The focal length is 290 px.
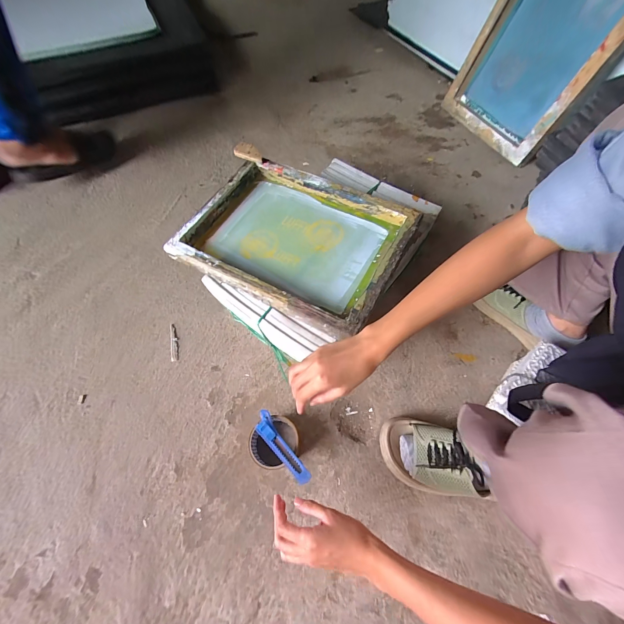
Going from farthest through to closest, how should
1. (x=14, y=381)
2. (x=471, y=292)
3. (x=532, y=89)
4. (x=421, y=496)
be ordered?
(x=532, y=89)
(x=14, y=381)
(x=421, y=496)
(x=471, y=292)

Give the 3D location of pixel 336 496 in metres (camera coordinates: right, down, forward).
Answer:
(0.042, 0.311, 0.483)

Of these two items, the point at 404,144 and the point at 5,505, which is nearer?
the point at 5,505

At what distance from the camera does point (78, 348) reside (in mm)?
616

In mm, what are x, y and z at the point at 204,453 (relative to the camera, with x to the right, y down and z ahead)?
(-195, 256, 521)

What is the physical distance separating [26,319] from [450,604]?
908 mm

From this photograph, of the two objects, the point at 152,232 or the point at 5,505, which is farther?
the point at 152,232

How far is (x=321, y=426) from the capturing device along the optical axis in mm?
534

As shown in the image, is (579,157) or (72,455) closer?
(579,157)

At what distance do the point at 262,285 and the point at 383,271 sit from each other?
0.670 feet

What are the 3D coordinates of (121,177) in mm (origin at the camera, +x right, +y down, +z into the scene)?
(-577, -407, 871)

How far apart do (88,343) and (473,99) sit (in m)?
1.364

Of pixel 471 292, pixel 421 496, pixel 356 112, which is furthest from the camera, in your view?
pixel 356 112

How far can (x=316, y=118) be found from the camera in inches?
40.94

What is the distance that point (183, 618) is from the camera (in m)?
0.420

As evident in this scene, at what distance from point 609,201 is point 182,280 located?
722mm

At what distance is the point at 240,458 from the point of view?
51.7 centimetres

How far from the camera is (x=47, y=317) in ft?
2.144

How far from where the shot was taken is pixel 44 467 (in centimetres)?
51.5

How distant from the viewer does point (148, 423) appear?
0.543 m

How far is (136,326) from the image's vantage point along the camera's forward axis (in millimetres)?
640

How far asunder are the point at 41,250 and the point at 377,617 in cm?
105.4

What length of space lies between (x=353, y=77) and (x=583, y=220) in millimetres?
1296
